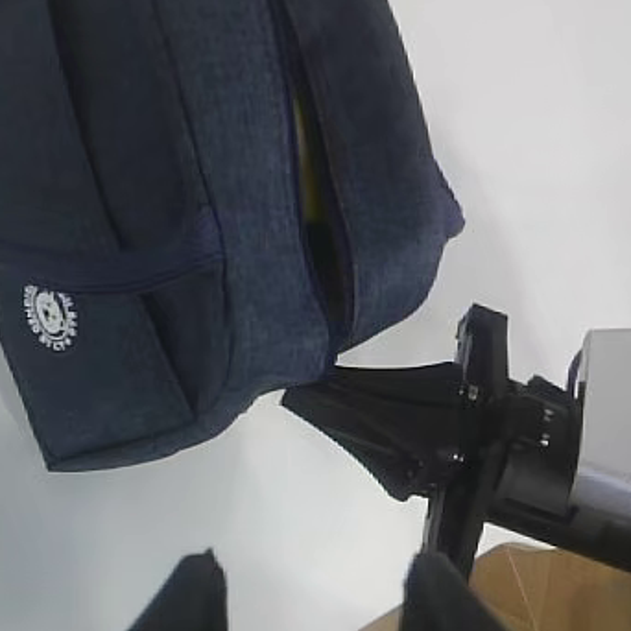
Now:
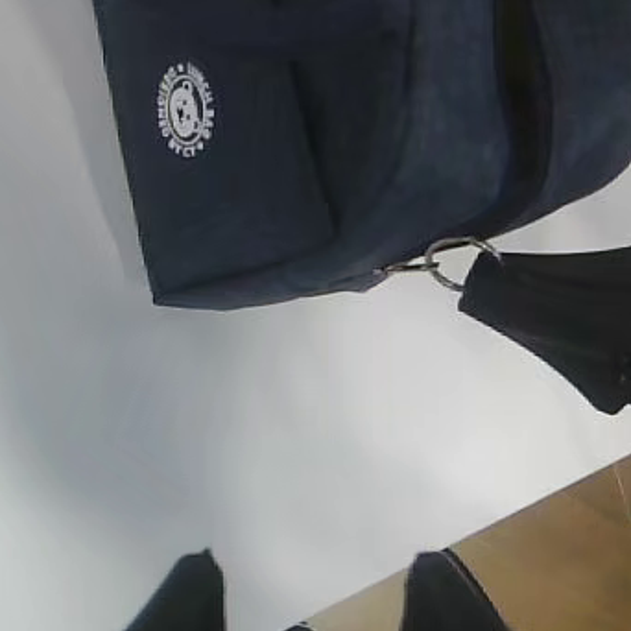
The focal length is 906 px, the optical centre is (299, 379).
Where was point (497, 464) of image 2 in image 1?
[362, 569]
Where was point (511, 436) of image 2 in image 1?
[374, 541]
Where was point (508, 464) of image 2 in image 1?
[373, 568]
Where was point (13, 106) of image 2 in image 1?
out of view
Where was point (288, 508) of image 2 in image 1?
out of view
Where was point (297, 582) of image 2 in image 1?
out of view
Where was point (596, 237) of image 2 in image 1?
[439, 352]
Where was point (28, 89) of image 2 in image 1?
out of view
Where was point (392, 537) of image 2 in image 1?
out of view
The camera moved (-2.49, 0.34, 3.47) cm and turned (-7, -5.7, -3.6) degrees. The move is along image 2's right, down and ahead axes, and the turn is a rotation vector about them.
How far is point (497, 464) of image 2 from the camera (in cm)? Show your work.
Same point in image 1: (362, 569)
Lens distortion: small
With the camera's turn undone = (362, 569) rotated by (7, 5.7, 3.6) degrees = (443, 464)
Disparity in x = 443 - 497 = -54 px
Pixels from centre = 443 - 299 = 144 px
Depth = (focal length × move right - pixels from centre × move ahead) / disparity = (906 × (-2.49) - 144 × 3.47) / (-54) = (-2255.94 - 499.68) / (-54) = -2755.62 / (-54) = 51.0 cm
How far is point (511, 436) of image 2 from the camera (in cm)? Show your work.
Same point in image 1: (374, 541)
Lens distortion: small
With the camera's turn undone = (374, 541) rotated by (7, 5.7, 3.6) degrees = (457, 437)
Disparity in x = 457 - 511 = -54 px
Pixels from centre = 457 - 299 = 158 px
Depth = (focal length × move right - pixels from centre × move ahead) / disparity = (906 × (-2.49) - 158 × 3.47) / (-54) = (-2255.94 - 548.26) / (-54) = -2804.2 / (-54) = 51.9 cm
